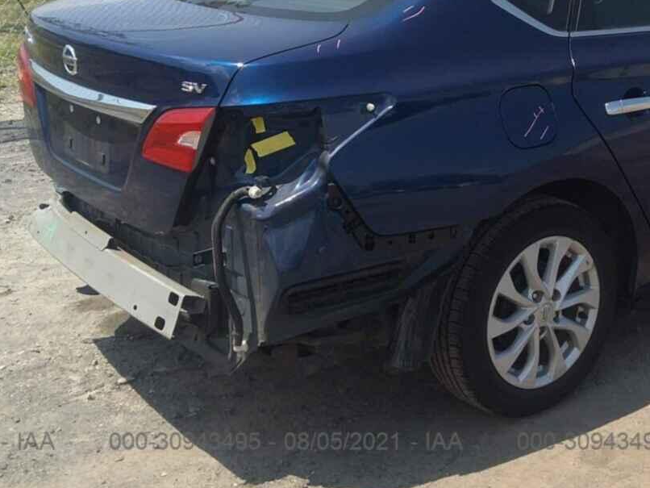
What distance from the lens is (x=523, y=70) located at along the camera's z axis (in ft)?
11.2

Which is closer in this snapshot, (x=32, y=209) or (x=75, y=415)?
(x=75, y=415)

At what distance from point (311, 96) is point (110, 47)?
74 centimetres

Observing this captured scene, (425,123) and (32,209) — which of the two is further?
(32,209)

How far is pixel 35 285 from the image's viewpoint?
4980 millimetres

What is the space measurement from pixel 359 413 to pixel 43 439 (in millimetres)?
986

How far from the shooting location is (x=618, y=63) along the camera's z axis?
3611 mm

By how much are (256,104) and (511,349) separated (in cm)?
114

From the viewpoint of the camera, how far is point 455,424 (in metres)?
3.75

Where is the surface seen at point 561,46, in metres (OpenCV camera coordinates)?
(0.74, -0.62, 3.52)

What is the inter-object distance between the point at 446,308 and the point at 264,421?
2.63 feet

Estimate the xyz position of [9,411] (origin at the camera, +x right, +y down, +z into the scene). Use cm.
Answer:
(-101, 54, 400)

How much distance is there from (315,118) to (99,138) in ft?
2.67

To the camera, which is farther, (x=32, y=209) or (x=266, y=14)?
(x=32, y=209)

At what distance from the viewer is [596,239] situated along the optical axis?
3657mm

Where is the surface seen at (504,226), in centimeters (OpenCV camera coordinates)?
(54, -5, 341)

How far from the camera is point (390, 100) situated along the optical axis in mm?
3175

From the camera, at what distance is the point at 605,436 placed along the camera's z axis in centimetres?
361

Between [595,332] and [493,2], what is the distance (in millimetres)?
1157

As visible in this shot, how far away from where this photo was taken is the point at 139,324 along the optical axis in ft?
14.9

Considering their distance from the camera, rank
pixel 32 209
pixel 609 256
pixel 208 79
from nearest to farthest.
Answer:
pixel 208 79 → pixel 609 256 → pixel 32 209

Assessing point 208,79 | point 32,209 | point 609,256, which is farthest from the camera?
point 32,209

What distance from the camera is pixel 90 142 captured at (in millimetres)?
3668
